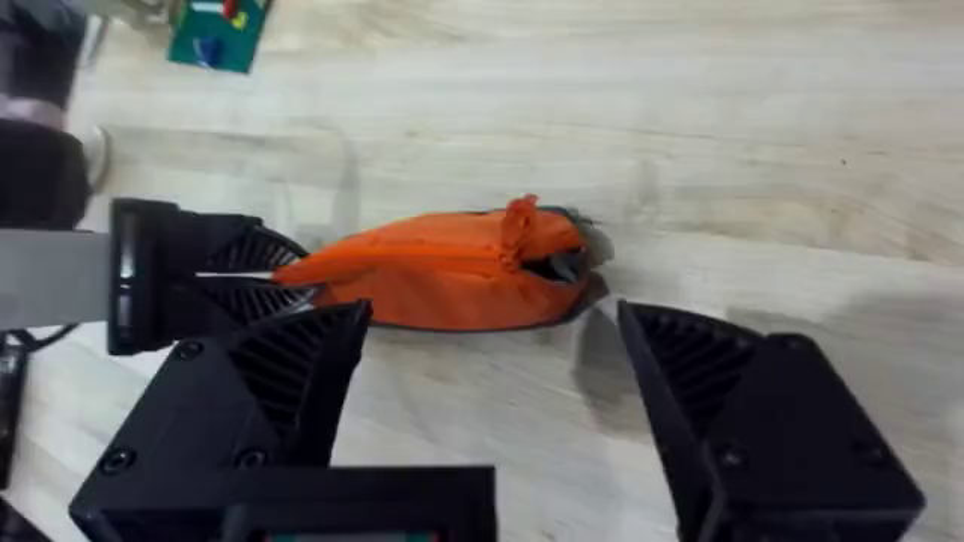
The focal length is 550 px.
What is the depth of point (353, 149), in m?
0.503
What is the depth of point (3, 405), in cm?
72.6
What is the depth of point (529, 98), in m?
0.421
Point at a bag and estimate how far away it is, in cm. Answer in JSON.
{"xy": [457, 271], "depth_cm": 33.9}
